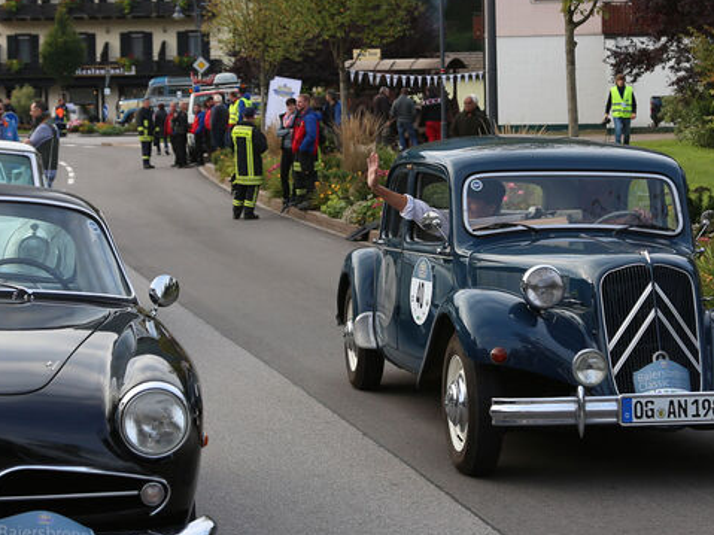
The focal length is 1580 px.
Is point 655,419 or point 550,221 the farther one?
point 550,221

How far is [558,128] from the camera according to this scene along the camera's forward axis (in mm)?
48430

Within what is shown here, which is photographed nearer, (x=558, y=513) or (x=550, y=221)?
(x=558, y=513)

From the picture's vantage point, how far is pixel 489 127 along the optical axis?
24.9 meters

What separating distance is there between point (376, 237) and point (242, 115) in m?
15.8

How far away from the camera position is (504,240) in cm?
882

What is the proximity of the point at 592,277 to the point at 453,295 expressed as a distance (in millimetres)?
786

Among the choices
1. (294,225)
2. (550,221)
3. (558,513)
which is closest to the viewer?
(558,513)

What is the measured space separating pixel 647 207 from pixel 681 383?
1.64m

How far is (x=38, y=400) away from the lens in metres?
4.98

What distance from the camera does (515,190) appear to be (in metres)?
9.11

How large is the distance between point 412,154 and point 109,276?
13.7 ft

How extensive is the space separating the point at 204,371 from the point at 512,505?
14.4 ft

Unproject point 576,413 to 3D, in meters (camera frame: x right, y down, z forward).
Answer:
(1.05, 0.70, 7.55)

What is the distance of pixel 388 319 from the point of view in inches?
385

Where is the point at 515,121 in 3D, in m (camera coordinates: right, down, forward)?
(5.25, -4.85, 52.23)

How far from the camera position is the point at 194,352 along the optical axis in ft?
40.2

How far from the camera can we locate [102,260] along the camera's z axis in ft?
21.3

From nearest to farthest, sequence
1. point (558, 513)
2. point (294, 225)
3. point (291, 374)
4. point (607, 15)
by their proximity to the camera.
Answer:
point (558, 513) → point (291, 374) → point (294, 225) → point (607, 15)

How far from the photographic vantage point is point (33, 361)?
17.2 ft

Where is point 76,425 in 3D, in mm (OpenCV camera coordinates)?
(-873, 491, 4956)

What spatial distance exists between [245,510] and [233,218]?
749 inches

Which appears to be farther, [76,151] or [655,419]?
[76,151]
